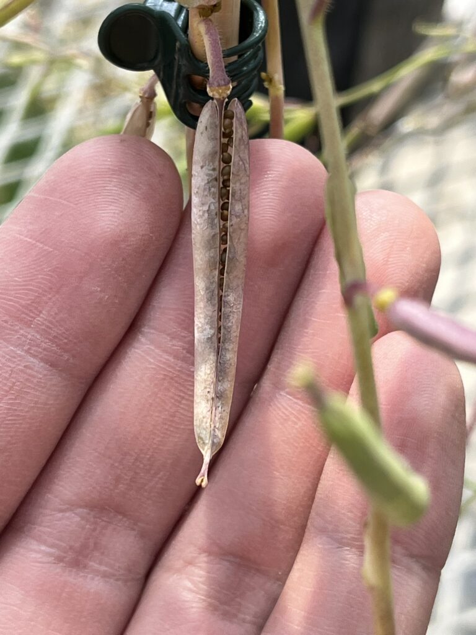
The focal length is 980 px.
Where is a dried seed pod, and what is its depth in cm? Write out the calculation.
Pixel: (207, 274)
Opposite edges: (204, 484), (220, 106)
Apparent size = √((220 − 204)² + (484 − 106)²) = 378 px
Physical size ≈ 5.4 cm
Distance from the camera = focal length × physical size ÷ apparent size = 980 × 5.4 ÷ 378 = 14.0 cm
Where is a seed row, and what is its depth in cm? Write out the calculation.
Pixel: (224, 201)
Opposite edges: (218, 344), (228, 110)
Apparent size = √((228 − 218)² + (344 − 110)²) = 234 px
Physical size ≈ 3.4 cm
Distance from the camera = focal length × physical size ÷ apparent size = 980 × 3.4 ÷ 234 = 14.2 cm
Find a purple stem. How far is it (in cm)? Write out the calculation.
Pixel: (214, 60)
Opposite edges: (206, 18), (222, 98)
Apparent size = √((222 − 206)² + (98 − 18)²) = 82 px
Physical size ≈ 1.1 cm
Distance from the camera = focal length × physical size ÷ apparent size = 980 × 1.1 ÷ 82 = 13.1 cm
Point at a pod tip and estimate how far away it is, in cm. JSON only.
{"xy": [204, 470], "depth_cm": 14.1}
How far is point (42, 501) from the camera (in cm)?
16.6
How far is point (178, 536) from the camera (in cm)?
16.7
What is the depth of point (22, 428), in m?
0.160
